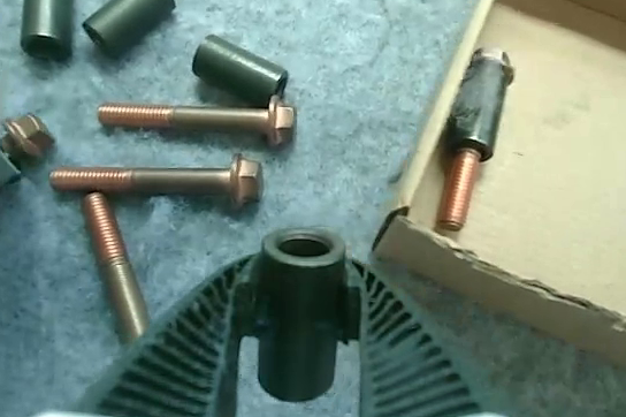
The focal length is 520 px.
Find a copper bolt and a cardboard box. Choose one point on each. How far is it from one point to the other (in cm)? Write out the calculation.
Copper bolt: pixel (114, 266), depth ≈ 17.3 cm
Cardboard box: pixel (570, 245), depth ≈ 19.3 cm
Difference across the image ≈ 16.0 cm
Depth difference = 19.3 - 17.3 = 2.0 cm
Distance = √(difference across the image² + depth difference²) = √(16.0² + 2.0²) = 16.1 cm
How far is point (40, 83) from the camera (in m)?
0.205
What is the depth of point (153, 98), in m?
0.206
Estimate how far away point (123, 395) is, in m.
0.081
